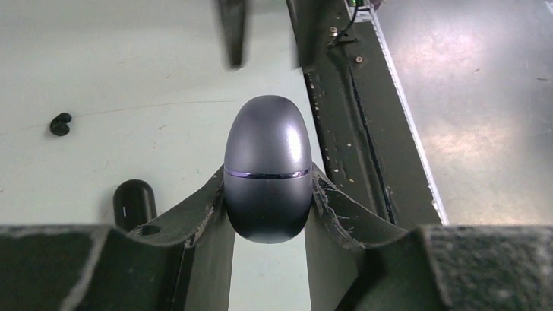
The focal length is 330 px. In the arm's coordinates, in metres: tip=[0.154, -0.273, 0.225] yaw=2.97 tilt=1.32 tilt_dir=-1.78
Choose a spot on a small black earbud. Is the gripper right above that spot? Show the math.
Small black earbud: at (59, 125)
Where the gripper would land: (272, 170)
Error right in the picture ≈ -0.213 m
Error up in the picture ≈ 0.110 m
Picture right, in the arm's axes = (cos(yaw), sin(yaw)) = (cos(2.97), sin(2.97)) = (-0.985, 0.171)
Picture up, in the arm's axes = (-sin(yaw), cos(yaw)) = (-0.171, -0.985)
Move = error right · picture right + error up · picture up = -0.213 · (-0.985, 0.171) + 0.110 · (-0.171, -0.985) = (0.191, -0.145) m
New position = tip + move = (0.154, -0.273) + (0.191, -0.145) = (0.345, -0.418) m
Distance to move = √(0.191² + (-0.145)²) = 0.240 m
Lined up (within 0.02 m)? 0.240 ≥ 0.02, so no
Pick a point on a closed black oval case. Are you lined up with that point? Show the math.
Closed black oval case: at (134, 204)
Where the gripper would land: (272, 170)
Error right in the picture ≈ -0.116 m
Error up in the picture ≈ 0.025 m, ignoring height (the point only appears below the landing spot because of the viewpoint)
Picture right, in the arm's axes = (cos(yaw), sin(yaw)) = (cos(2.97), sin(2.97)) = (-0.985, 0.171)
Picture up, in the arm's axes = (-sin(yaw), cos(yaw)) = (-0.171, -0.985)
Move = error right · picture right + error up · picture up = -0.116 · (-0.985, 0.171) + 0.025 · (-0.171, -0.985) = (0.110, -0.044) m
New position = tip + move = (0.154, -0.273) + (0.110, -0.044) = (0.264, -0.317) m
Distance to move = √(0.110² + (-0.044)²) = 0.118 m
Lined up (within 0.02 m)? 0.118 ≥ 0.02, so no
